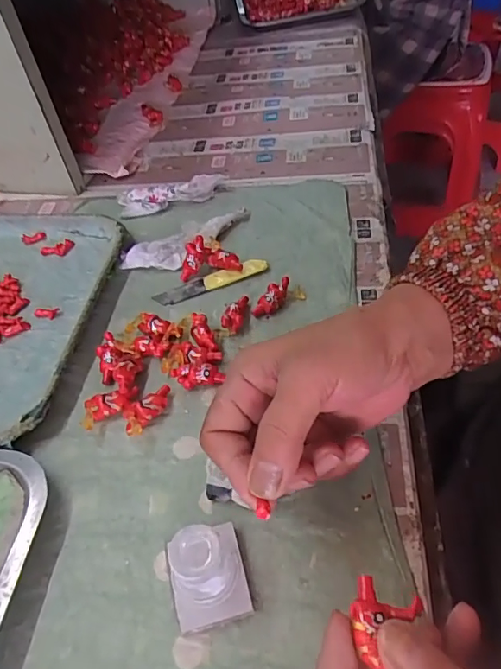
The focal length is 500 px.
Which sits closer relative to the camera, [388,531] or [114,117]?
[388,531]

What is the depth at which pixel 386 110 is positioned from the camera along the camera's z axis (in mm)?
1174

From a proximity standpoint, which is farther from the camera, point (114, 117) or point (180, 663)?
point (114, 117)

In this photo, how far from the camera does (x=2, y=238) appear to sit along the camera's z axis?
51.3cm

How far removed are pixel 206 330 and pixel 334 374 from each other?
17.5cm

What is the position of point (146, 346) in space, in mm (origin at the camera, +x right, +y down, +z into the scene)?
(-83, 9, 397)

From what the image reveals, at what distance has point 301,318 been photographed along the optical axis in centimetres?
41.3

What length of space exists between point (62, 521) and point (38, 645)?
0.227 ft

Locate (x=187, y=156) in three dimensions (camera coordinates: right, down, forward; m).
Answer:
(-0.077, -0.216, 0.604)

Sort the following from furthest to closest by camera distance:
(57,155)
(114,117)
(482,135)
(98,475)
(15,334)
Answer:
(482,135)
(114,117)
(57,155)
(15,334)
(98,475)

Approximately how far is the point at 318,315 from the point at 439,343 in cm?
13.9

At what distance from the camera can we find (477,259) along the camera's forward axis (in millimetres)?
290

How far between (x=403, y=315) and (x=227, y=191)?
0.327 metres

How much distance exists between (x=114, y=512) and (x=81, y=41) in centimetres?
72.5

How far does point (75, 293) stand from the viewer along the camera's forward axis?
454mm

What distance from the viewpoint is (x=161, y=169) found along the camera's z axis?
1.952 ft

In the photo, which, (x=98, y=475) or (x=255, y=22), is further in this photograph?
(x=255, y=22)

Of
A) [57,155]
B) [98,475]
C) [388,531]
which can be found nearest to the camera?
[388,531]

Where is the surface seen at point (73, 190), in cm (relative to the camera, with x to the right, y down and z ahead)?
(-20.7, -16.9, 58.2)

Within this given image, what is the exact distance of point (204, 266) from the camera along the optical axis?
0.460 metres

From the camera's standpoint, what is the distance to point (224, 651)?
0.265 m

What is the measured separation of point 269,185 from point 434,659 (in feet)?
1.486

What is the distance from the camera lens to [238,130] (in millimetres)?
625
